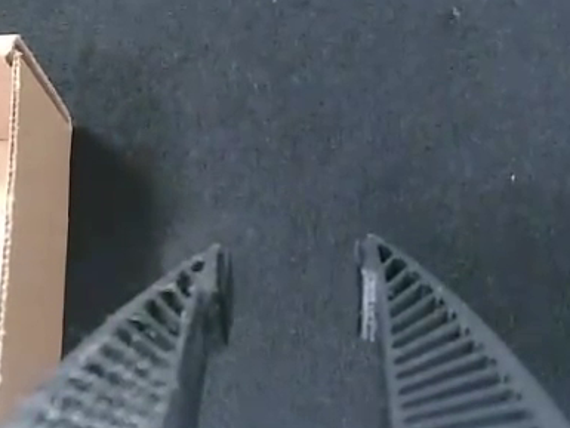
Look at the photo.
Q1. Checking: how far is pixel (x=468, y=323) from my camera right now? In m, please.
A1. 0.106

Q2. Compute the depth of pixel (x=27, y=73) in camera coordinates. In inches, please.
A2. 7.4

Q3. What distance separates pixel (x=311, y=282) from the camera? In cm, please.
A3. 21.0

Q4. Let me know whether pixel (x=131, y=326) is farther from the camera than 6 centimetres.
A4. yes

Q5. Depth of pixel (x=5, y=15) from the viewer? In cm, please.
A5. 24.7

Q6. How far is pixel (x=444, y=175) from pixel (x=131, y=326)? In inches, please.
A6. 5.4

